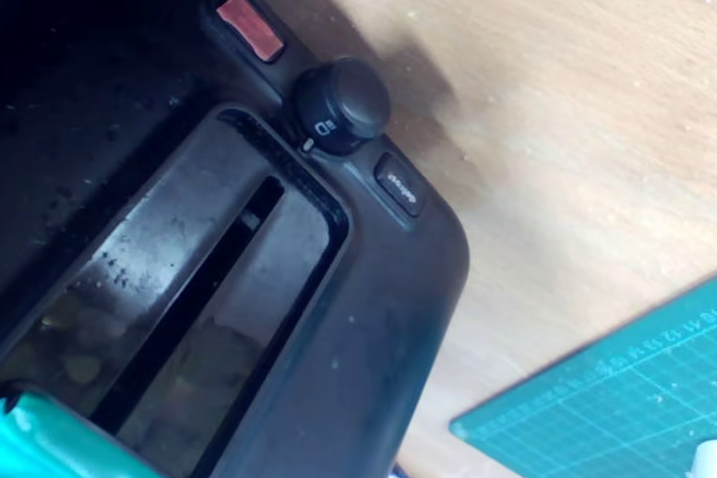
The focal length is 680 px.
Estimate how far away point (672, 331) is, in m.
0.386
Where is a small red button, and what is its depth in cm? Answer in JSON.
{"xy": [244, 19], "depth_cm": 27.0}
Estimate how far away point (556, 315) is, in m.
0.415
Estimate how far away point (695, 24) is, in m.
0.263
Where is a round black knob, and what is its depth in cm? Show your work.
Location: (339, 98)
Opposite edges: (302, 126), (384, 85)
Span in pixels = √((384 − 302)² + (126 − 85)²) = 92 px
True span ≈ 3.8 cm
Depth = focal length × true span / span in pixels = 680 × 3.8 / 92 = 28.1 cm
